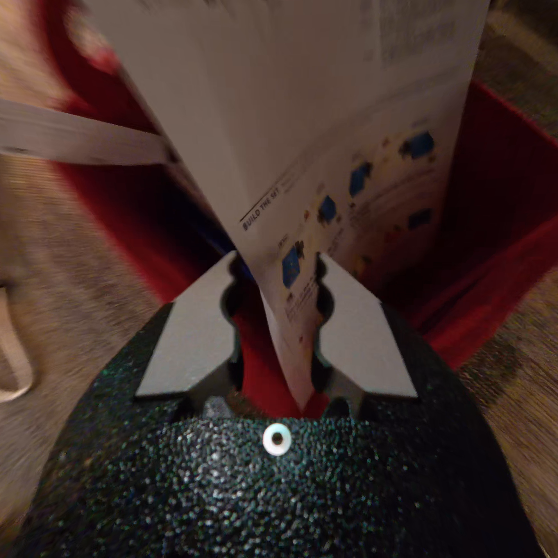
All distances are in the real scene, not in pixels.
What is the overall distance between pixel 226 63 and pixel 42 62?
814 mm

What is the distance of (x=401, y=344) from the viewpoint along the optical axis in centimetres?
7.7

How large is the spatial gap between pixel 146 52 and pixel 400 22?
0.466 feet

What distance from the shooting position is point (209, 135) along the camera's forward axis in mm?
94

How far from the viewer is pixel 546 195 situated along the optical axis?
8.13 inches

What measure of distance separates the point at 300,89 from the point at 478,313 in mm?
151

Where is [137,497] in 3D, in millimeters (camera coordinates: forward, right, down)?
(42, -25, 39)

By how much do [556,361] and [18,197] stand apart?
111.6 cm

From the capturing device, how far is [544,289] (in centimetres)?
44.9

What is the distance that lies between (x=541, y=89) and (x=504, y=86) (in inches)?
2.96

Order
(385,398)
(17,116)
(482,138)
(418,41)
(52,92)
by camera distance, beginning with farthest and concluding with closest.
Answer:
(52,92) > (482,138) > (17,116) > (418,41) > (385,398)

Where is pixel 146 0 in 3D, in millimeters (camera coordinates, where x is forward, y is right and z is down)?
(72, -41, -86)

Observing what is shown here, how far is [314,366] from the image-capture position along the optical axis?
76 mm

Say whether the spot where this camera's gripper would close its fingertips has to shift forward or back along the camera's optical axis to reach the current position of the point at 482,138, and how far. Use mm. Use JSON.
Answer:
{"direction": "forward", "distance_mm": 74}

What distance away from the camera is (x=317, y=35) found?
0.365 ft

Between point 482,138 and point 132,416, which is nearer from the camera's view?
point 132,416

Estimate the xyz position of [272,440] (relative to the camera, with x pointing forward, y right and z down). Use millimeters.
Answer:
(52, -1, 36)

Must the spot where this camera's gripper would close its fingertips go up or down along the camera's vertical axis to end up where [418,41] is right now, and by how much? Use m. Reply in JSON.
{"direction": "up", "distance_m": 0.127}

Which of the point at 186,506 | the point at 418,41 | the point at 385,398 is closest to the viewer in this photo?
the point at 186,506

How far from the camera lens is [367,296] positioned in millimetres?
97

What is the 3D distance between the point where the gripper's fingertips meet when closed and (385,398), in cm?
10.5

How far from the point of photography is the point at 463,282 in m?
0.164

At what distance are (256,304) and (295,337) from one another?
0.097 m

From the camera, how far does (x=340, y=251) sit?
207 mm

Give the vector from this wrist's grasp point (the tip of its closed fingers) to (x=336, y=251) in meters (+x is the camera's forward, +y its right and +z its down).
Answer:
(0.049, 0.050, -0.009)

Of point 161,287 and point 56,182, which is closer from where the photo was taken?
point 161,287

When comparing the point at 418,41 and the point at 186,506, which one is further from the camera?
the point at 418,41
